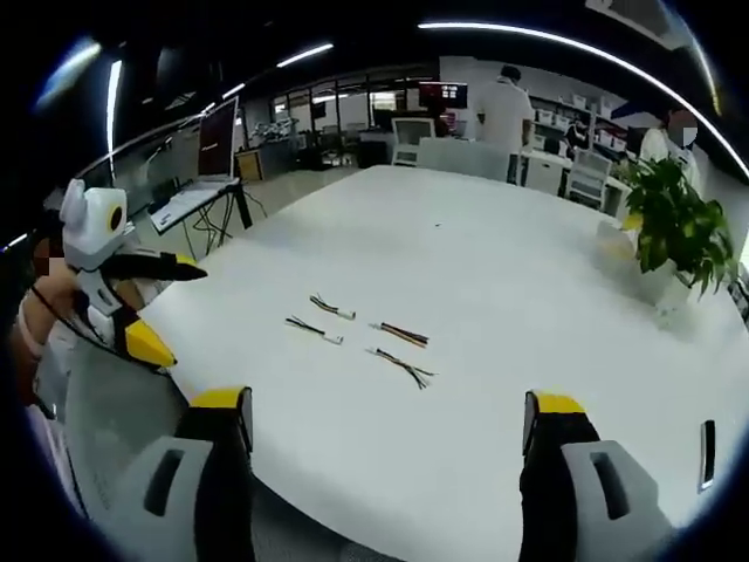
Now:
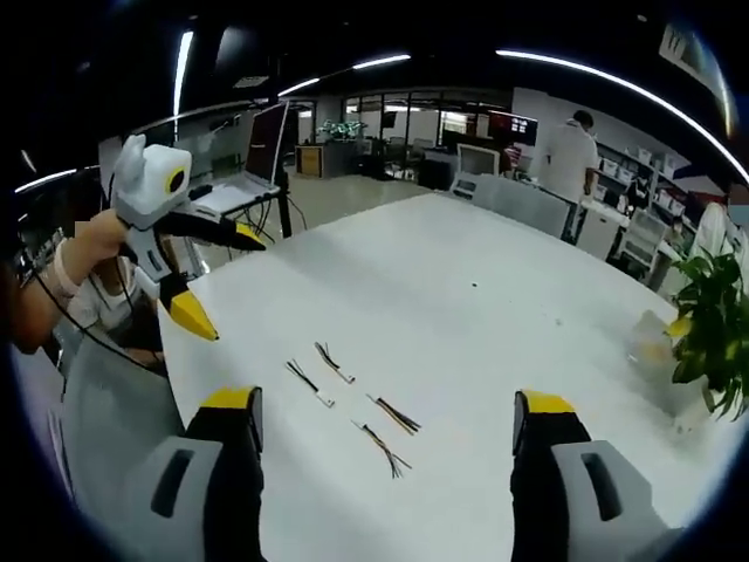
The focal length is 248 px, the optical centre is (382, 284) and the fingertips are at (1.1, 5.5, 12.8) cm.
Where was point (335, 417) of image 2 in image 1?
[346, 350]
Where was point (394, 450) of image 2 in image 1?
[413, 363]
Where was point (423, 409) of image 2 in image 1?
[426, 324]
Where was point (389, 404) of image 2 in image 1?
[393, 326]
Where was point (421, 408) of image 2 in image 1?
[425, 323]
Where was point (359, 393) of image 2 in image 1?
[363, 326]
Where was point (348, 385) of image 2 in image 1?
[350, 322]
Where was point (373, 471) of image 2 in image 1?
[398, 386]
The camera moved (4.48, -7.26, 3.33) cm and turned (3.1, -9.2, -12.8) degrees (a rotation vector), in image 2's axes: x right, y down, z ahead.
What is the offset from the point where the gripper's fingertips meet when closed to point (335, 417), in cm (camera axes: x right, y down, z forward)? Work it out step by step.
Match in image 1: (346, 350)
Lens distortion: too large to triangulate
Estimated depth ≈ 27.7 cm
Right of the camera ≈ -6.0 cm
Down from the camera ≈ 16.8 cm
Offset = (right, down, depth) - fingertips = (-6.0, 16.8, 27.7) - (1.1, 5.5, 12.8) = (-7.1, 11.3, 14.9) cm
Is that point where the fingertips would close? no
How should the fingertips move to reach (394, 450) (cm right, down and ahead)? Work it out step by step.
Match in image 1: (413, 363)
Lens distortion: too large to triangulate
Estimated depth ≈ 24.5 cm
Right of the camera ≈ 1.4 cm
Down from the camera ≈ 19.6 cm
Offset = (right, down, depth) - fingertips = (1.4, 19.6, 24.5) - (1.1, 5.5, 12.8) = (0.3, 14.1, 11.7) cm
Is that point where the fingertips would close? no
